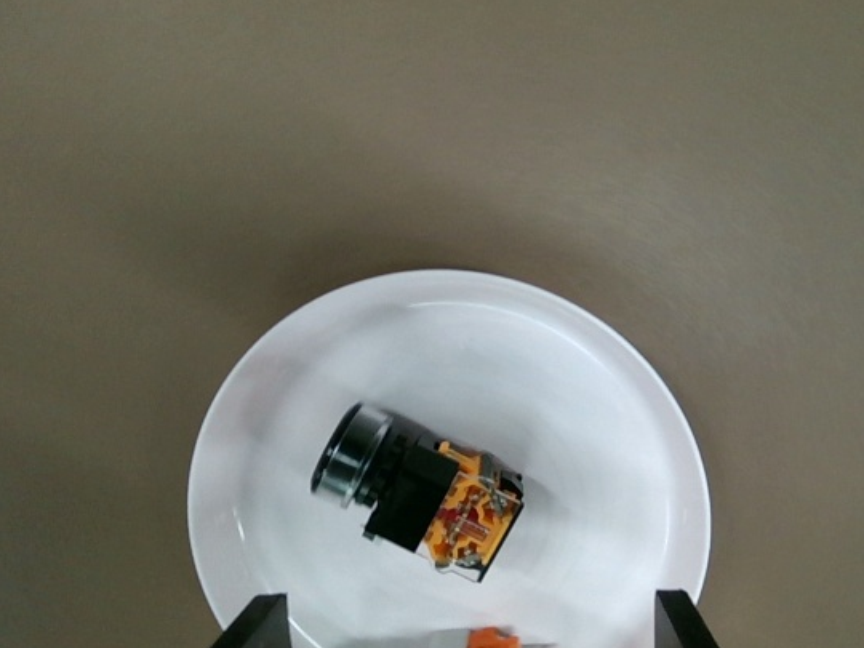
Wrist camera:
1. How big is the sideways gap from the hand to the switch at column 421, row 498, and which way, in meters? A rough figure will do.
left 0.02 m
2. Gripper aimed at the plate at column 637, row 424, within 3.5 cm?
no
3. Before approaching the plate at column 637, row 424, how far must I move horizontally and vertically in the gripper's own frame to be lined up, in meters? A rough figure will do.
right 0.06 m; up 0.04 m
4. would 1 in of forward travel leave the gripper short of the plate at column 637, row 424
yes
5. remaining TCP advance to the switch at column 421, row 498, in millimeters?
38 mm
